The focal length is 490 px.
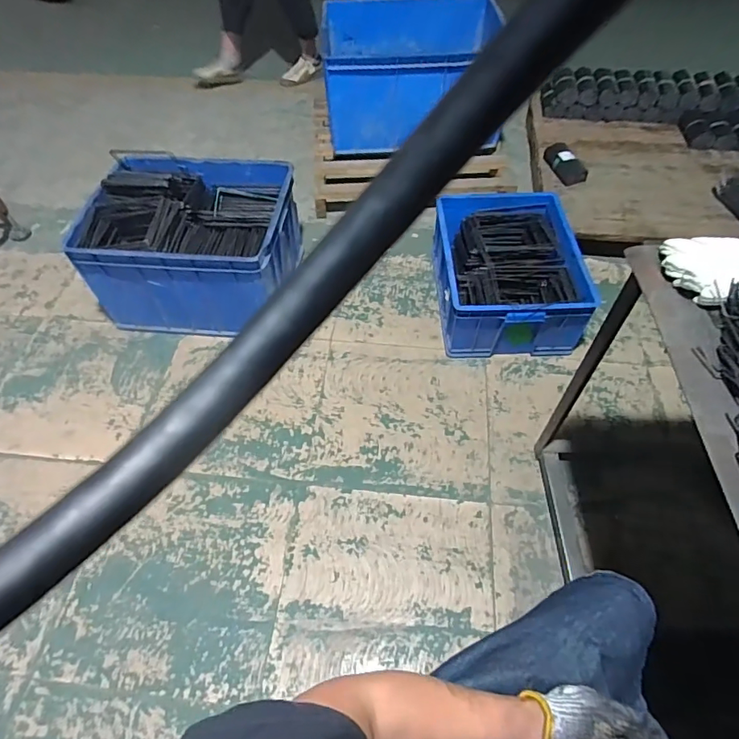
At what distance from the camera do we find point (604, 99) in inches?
79.97

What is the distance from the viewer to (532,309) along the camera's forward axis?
135.4cm

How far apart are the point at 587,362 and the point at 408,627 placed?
697mm

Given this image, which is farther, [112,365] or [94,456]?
[112,365]

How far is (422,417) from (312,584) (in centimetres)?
53.0

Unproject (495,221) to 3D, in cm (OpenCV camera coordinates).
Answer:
(42.9, -50.3, 165.5)

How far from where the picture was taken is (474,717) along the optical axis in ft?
1.274

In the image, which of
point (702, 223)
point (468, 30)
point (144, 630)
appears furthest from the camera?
point (468, 30)

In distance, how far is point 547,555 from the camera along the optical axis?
3.756ft

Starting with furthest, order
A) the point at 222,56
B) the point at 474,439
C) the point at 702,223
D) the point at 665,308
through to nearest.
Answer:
the point at 222,56 → the point at 702,223 → the point at 474,439 → the point at 665,308

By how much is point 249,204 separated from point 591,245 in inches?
47.91

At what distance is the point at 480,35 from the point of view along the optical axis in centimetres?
201.1

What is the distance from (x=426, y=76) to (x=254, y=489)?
5.212 feet

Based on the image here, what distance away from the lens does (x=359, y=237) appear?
5.930ft

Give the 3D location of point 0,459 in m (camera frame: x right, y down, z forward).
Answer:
(-1.018, 0.248, 1.340)

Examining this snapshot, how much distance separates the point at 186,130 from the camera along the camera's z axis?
2294mm

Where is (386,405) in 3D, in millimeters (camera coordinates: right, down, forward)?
(51, 105, 1425)

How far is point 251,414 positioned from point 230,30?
6.659 ft

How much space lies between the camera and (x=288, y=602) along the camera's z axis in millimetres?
1116

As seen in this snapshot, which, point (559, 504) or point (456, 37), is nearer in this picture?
point (559, 504)

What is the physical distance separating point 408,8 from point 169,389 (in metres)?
1.792

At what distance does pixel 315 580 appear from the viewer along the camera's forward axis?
1142 millimetres

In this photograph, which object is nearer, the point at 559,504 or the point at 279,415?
the point at 559,504
